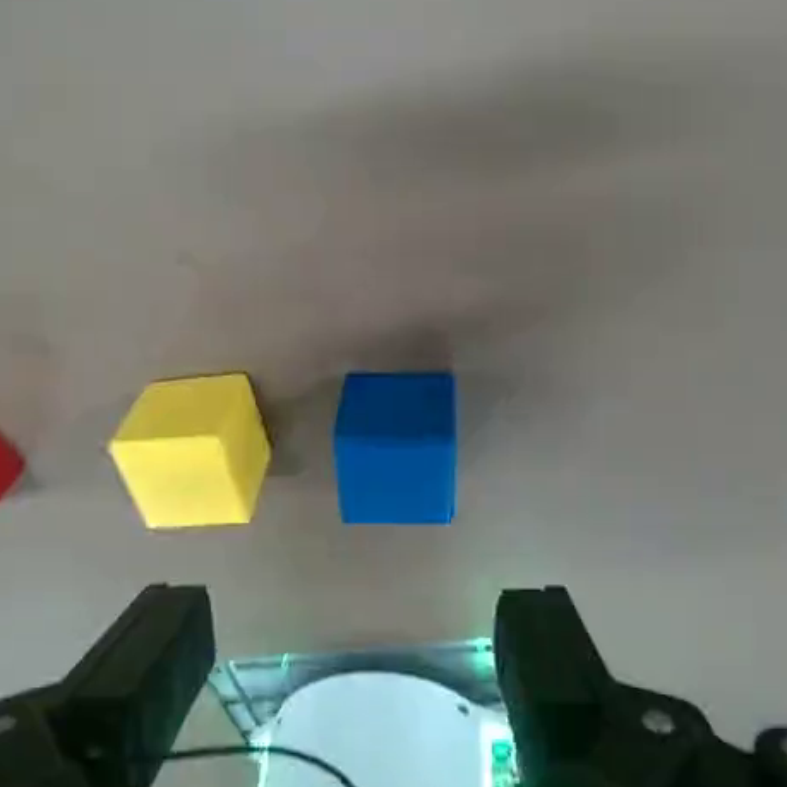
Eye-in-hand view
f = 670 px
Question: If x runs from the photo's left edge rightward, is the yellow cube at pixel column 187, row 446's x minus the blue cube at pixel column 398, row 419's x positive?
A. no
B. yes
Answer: A

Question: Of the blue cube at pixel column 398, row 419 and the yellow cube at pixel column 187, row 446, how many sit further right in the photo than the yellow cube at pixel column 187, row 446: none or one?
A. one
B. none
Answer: A

